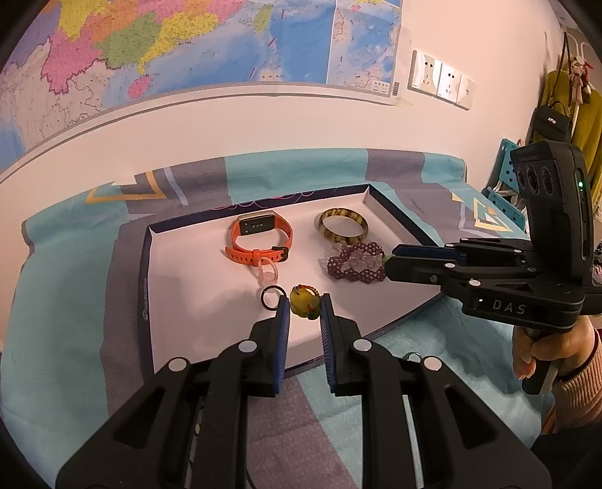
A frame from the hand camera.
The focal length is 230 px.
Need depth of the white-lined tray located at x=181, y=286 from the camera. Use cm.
Around 19.9 centimetres

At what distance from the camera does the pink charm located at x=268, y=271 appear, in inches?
Around 8.8 inches

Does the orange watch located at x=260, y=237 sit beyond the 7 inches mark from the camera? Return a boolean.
True

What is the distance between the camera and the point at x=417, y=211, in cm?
Around 33.3 centimetres

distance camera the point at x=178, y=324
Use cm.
Around 17.1 centimetres

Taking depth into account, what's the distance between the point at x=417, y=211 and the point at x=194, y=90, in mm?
Around 378 millimetres

